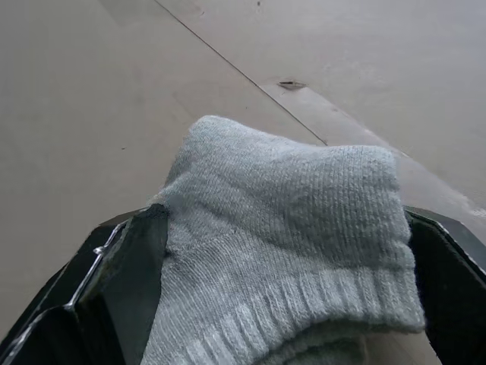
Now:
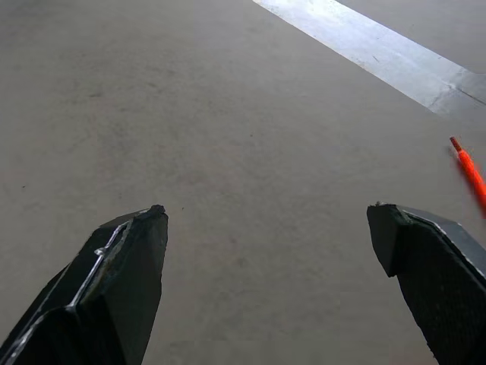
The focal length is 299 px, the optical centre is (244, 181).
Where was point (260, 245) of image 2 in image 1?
out of view
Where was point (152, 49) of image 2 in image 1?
out of view
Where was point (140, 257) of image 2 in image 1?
on the gripper
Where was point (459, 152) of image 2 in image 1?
out of view
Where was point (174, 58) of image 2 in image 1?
out of view
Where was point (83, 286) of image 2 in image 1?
on the gripper
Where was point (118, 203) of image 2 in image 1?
out of view
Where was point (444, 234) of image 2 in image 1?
on the gripper
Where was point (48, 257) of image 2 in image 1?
out of view
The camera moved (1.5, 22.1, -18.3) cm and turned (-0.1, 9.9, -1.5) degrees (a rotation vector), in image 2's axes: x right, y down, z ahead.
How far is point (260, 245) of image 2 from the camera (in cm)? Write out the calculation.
Same point in image 1: out of view, so can't triangulate
Estimated depth: about 14.8 cm
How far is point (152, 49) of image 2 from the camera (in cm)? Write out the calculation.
Same point in image 1: out of view, so can't triangulate
Estimated depth: about 24.2 cm
